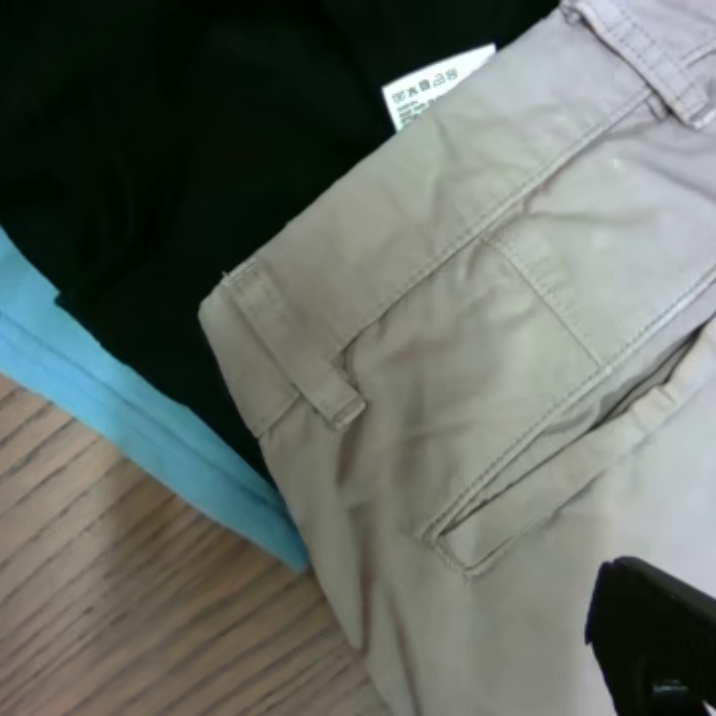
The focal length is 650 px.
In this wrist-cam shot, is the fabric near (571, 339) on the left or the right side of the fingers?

right

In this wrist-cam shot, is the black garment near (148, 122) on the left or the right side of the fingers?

left

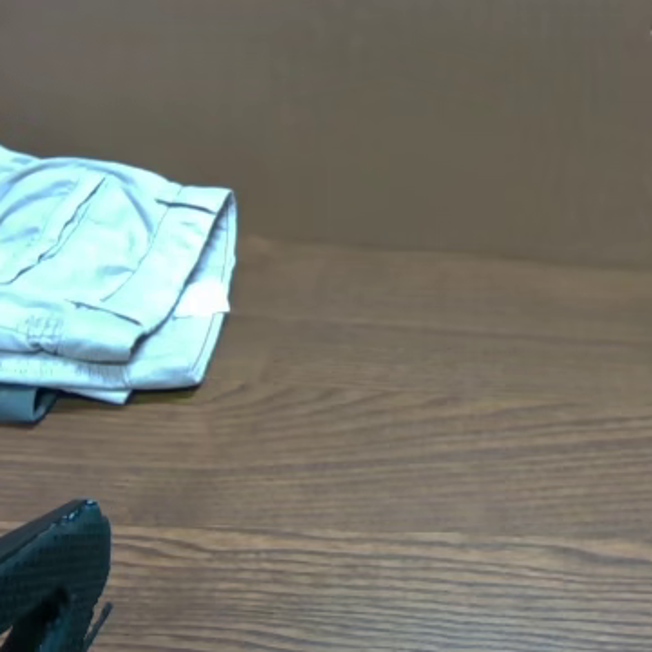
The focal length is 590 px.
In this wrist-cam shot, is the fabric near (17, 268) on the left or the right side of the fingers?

left

